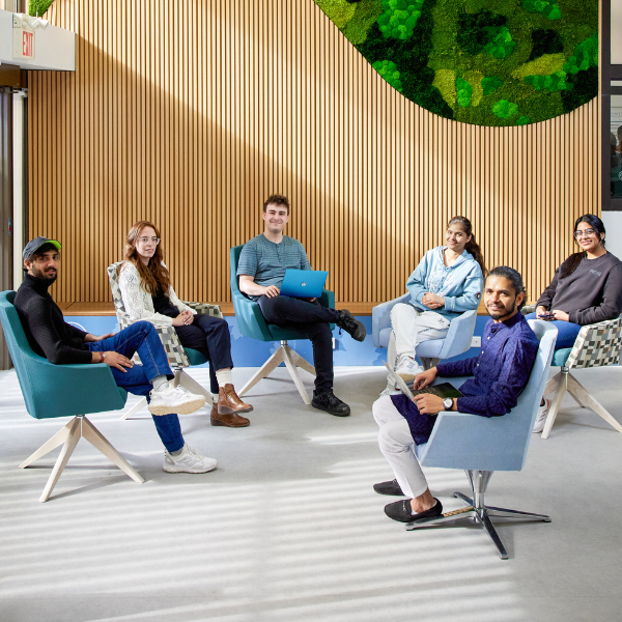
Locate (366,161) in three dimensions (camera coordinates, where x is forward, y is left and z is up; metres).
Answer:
(6.50, -0.56, 1.50)

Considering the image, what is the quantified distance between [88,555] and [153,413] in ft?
2.53

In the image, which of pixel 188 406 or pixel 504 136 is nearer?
pixel 188 406

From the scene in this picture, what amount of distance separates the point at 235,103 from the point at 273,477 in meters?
4.25

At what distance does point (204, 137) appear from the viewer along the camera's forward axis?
641cm

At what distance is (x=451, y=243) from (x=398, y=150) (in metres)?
2.03

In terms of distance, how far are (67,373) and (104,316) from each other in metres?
2.78

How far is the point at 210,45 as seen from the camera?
6336 mm

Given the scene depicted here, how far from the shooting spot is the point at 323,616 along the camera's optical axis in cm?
210

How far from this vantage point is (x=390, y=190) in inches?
257

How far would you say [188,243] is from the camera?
255 inches

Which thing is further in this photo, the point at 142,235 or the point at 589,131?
the point at 589,131

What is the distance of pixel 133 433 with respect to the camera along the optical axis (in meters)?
4.04

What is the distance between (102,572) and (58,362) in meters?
1.04

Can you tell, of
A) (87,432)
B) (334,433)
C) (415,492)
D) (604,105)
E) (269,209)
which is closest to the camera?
(415,492)

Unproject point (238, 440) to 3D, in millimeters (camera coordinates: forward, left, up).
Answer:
(3928, 436, -780)

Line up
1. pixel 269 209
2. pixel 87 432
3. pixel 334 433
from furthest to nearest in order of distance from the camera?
pixel 269 209
pixel 334 433
pixel 87 432

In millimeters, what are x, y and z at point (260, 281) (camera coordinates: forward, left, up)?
(4961, 384, 226)

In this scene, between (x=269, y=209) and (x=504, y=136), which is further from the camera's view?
(x=504, y=136)

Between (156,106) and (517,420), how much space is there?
5117 millimetres

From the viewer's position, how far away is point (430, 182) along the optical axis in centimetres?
652

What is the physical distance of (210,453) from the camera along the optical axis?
3.68 m

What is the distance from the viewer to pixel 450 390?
9.04ft
